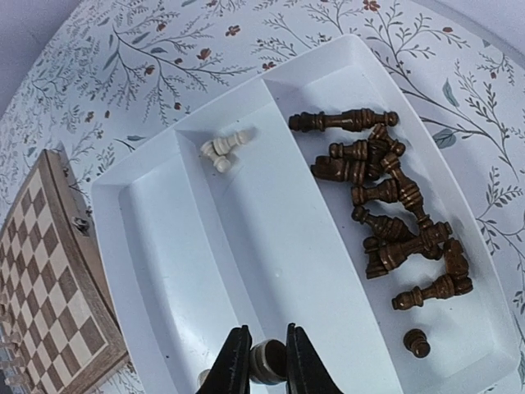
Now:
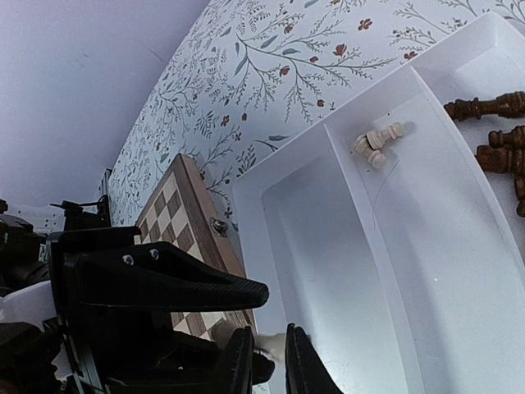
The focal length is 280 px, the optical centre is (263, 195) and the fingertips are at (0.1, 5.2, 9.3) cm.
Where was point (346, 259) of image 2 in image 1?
[194, 257]
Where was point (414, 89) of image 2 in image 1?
[264, 100]
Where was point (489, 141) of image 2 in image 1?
[329, 152]
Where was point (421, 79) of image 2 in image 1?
[269, 92]
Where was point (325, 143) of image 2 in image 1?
[174, 147]
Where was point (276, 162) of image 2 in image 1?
[132, 162]
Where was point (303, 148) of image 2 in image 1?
[156, 150]
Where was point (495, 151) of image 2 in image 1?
[334, 162]
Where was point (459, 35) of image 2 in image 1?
[315, 53]
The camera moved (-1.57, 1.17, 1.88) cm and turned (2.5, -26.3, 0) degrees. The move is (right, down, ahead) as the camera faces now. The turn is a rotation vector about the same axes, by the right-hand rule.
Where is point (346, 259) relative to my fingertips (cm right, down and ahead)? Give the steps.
Same point in image 1: (194, 257)
Lens distortion: too large to triangulate
Depth by eye ≈ 20.1 cm
Right of the camera ≈ 6.2 cm
Down from the camera ≈ 4.9 cm
Offset = (right, down, depth) − fingertips = (6.2, 4.9, 20.1) − (0.1, 5.2, 9.3) = (6.1, -0.3, 10.8) cm
Between the fingers? no
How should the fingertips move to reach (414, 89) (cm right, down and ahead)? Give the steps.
Same point in image 1: (264, 100)
Lens distortion: too large to triangulate
Depth by eye ≈ 18.2 cm
Right of the camera ≈ 11.5 cm
Down from the camera ≈ -8.0 cm
Offset = (right, down, depth) − fingertips = (11.5, -8.0, 18.2) − (0.1, 5.2, 9.3) = (11.4, -13.2, 8.9) cm
Between the fingers? no
